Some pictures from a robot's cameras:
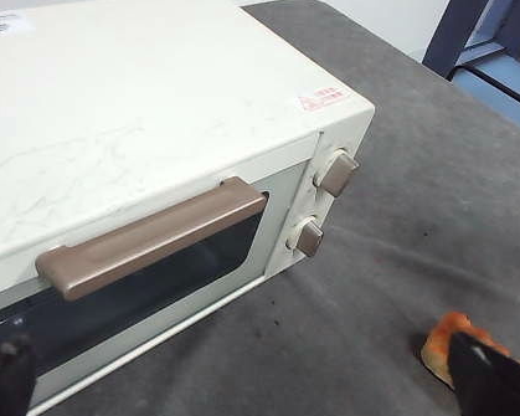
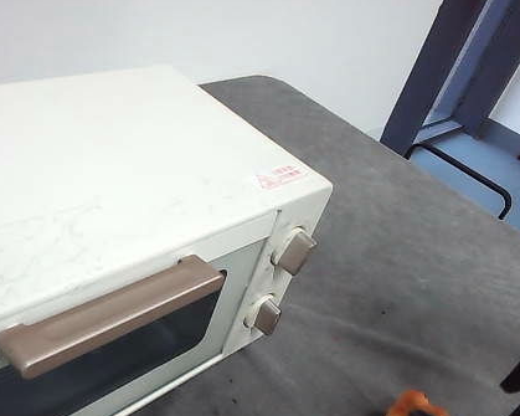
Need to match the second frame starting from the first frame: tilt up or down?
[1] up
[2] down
1
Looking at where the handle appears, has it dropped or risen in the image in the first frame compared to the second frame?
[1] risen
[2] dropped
1
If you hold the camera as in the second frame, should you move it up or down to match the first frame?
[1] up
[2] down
2
